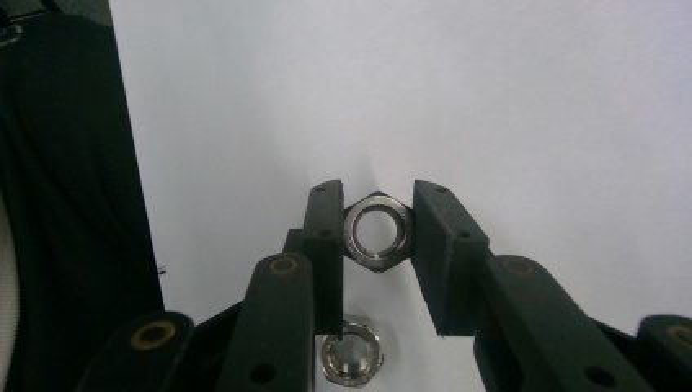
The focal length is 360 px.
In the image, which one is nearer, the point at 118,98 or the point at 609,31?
the point at 609,31

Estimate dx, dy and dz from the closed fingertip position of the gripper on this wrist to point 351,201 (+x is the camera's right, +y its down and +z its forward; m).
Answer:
(-0.006, -0.004, 0.024)

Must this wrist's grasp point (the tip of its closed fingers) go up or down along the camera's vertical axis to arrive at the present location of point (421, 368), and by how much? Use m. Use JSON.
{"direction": "down", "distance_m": 0.056}

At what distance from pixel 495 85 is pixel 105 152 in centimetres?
23.3

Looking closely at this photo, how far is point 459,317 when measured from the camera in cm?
7.7

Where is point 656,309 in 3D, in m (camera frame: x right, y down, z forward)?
(0.114, 0.042, 0.129)

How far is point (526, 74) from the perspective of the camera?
143mm

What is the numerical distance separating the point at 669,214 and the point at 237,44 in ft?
0.599

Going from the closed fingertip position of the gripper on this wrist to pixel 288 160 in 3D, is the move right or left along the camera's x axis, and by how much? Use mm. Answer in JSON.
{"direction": "left", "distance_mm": 31}

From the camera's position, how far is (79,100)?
9.16 inches

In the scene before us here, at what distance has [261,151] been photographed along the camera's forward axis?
14.1 centimetres

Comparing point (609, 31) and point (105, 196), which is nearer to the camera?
point (609, 31)

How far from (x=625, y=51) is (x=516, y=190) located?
74mm

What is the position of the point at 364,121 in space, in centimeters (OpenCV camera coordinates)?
(0.8, -2.9, 14.2)

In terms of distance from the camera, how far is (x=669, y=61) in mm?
141

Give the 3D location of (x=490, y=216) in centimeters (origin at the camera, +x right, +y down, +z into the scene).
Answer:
(5.5, 0.8, 13.5)

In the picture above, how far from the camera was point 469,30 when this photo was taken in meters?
0.146

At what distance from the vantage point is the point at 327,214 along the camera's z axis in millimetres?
86

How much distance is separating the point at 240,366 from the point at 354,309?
8.9 centimetres

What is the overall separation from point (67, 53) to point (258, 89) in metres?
0.191

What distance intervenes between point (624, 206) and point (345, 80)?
118 millimetres

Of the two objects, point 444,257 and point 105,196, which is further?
point 105,196

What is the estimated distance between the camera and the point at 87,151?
227 mm

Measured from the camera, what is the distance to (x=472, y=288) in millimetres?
75

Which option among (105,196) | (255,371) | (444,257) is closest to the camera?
(255,371)

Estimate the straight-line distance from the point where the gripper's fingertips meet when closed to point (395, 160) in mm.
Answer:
35

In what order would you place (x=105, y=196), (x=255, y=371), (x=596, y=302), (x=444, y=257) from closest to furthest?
(x=255, y=371), (x=444, y=257), (x=596, y=302), (x=105, y=196)
